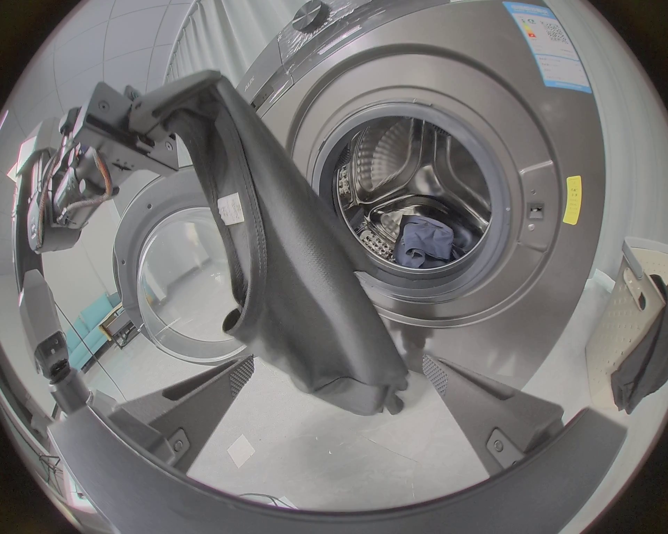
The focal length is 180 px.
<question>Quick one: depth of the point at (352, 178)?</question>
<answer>0.585 metres</answer>
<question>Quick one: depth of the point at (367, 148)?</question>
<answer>0.496 metres</answer>
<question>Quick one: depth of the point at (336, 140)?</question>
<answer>0.237 metres</answer>
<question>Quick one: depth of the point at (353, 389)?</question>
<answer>0.211 metres</answer>
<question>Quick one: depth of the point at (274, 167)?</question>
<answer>0.101 metres</answer>
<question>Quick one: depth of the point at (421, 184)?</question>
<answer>0.449 metres</answer>
